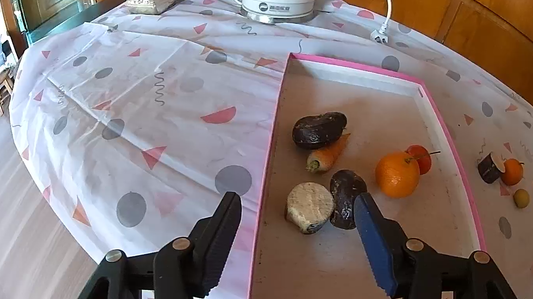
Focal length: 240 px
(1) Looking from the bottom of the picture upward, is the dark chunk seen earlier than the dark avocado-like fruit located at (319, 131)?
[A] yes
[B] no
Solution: A
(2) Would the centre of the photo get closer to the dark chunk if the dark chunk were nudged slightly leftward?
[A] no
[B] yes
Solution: B
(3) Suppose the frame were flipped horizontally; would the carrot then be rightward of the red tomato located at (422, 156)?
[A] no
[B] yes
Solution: B
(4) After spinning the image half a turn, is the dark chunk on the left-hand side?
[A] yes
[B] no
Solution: A
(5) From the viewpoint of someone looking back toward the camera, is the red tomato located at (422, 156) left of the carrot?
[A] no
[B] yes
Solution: B
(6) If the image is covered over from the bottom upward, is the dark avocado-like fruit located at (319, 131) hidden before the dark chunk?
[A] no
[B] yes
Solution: A
